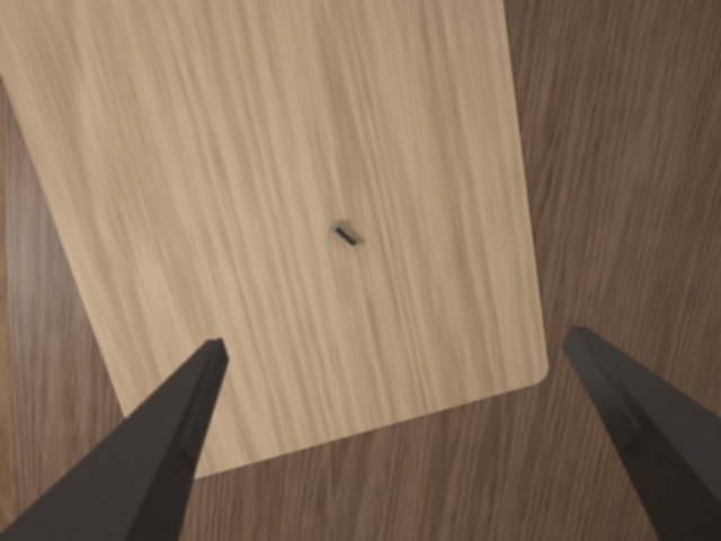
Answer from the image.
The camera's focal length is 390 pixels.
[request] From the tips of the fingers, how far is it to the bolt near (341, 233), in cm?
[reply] 24.9
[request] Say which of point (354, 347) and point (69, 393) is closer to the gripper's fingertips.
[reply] point (354, 347)
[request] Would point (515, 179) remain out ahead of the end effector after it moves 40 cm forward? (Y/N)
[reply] N
